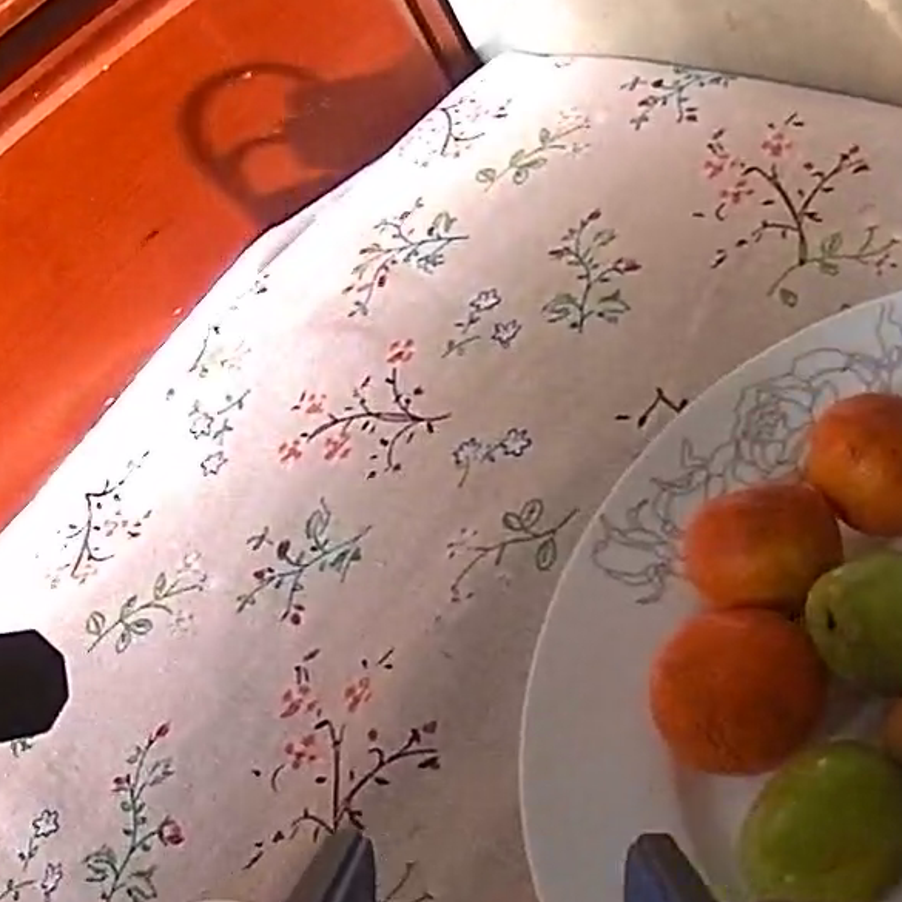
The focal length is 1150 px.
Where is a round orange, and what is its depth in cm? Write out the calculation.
Location: (739, 683)
Opposite edges: (649, 692), (825, 692)
Apparent size = 825 - 649 = 176 px
Physical size ≈ 3.3 cm
Distance from the camera = focal length × physical size / apparent size = 1150 × 3.3 / 176 = 21.6 cm
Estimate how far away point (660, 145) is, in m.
0.352
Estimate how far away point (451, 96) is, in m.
0.436
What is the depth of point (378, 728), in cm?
27.3
